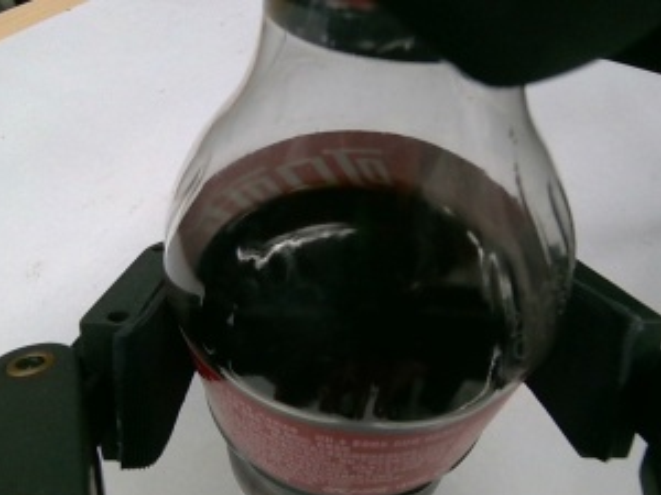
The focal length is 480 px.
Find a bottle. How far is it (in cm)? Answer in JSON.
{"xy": [371, 236], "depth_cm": 6.2}
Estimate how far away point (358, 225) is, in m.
0.063
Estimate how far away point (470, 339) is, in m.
0.065
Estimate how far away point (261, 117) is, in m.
0.067
